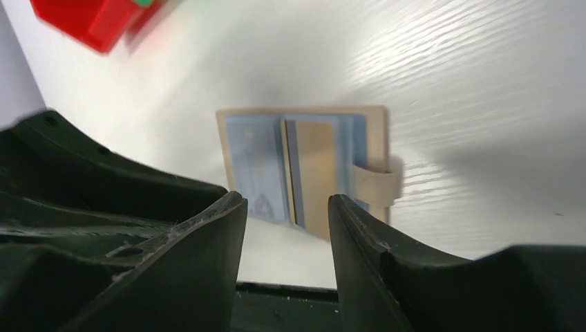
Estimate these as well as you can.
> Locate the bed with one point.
No bed in this image
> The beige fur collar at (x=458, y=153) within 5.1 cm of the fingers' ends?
Beige fur collar not found
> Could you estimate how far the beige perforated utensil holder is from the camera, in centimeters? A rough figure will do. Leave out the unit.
Can't see any beige perforated utensil holder
